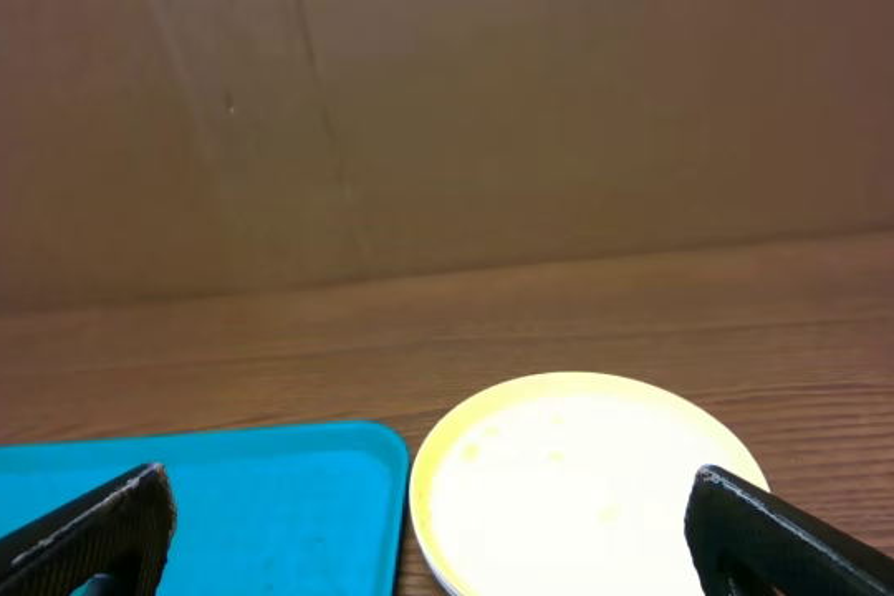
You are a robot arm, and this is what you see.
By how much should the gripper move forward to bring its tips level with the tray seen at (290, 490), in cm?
19.6
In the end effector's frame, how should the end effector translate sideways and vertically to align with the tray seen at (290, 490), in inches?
left 3.6, down 7.6
